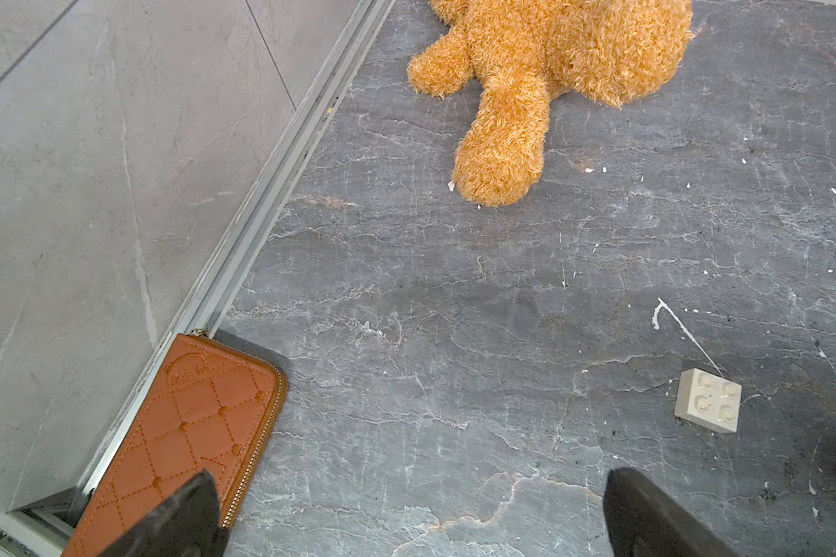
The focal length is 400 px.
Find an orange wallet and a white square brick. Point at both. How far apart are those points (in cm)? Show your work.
Orange wallet: at (218, 392), depth ≈ 29.9 cm
White square brick: at (706, 394), depth ≈ 27.8 cm
Gap across the image ≈ 35.4 cm
Depth gap = 29.9 - 27.8 = 2.1 cm
Total distance = √(gap across the image² + depth gap²) = √(35.4² + 2.1²) = 35.5 cm
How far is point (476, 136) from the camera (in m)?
0.330
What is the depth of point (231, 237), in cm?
43.5
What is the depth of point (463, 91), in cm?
41.7
